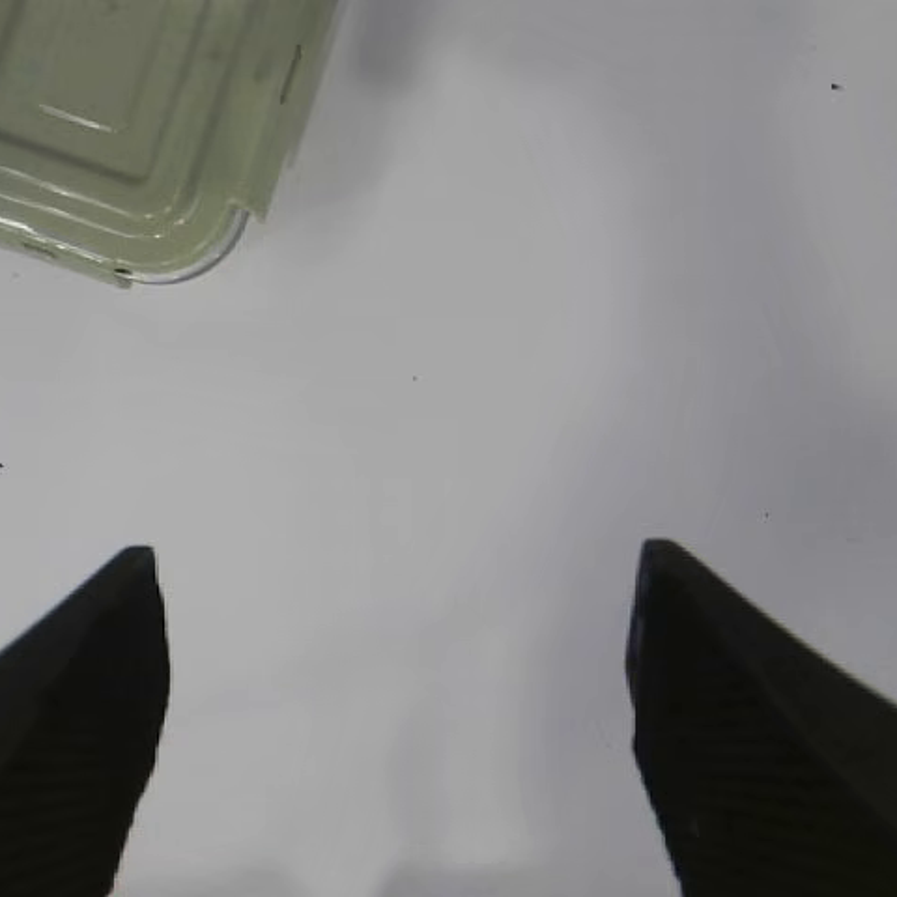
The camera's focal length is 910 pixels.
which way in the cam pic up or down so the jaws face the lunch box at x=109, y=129 up
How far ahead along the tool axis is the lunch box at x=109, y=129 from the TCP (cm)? 17.3 centimetres
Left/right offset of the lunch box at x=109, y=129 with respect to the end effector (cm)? left by 7.7 centimetres
